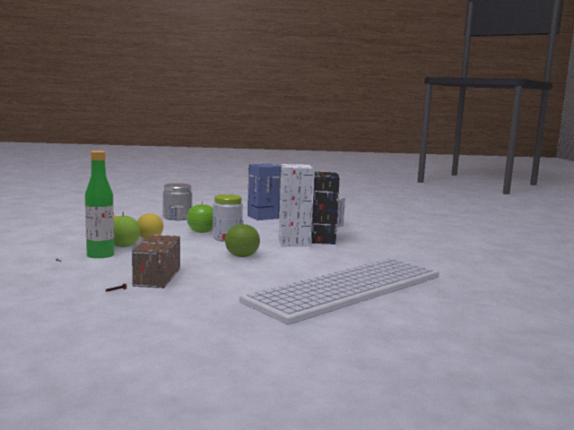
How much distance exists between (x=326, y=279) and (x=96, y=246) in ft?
1.673

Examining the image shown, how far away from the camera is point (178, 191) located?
1.650 meters

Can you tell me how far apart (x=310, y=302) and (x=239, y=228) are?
0.349 m

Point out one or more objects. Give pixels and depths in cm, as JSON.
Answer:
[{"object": "keyboard", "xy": [335, 289], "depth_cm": 109.1}, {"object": "jar", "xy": [177, 201], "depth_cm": 165.2}, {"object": "box", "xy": [325, 208], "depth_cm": 145.8}, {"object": "ball", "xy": [150, 225], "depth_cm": 141.1}]

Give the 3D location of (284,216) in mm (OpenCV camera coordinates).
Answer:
(-6, 3, 1420)

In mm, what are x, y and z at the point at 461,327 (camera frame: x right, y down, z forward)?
(291, 188, 976)

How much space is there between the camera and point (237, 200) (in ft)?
4.736

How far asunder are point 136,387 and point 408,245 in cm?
92.9

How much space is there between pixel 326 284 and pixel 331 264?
19.2 centimetres

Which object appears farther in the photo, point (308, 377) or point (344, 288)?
point (344, 288)

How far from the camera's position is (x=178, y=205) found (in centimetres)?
165.5

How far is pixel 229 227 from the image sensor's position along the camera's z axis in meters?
1.444

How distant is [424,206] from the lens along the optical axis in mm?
2047

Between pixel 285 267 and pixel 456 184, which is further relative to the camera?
pixel 456 184

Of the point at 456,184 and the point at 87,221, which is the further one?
the point at 456,184

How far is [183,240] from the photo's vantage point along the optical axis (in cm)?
145.5

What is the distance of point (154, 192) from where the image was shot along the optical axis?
6.911 feet

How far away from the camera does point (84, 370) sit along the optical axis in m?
0.774
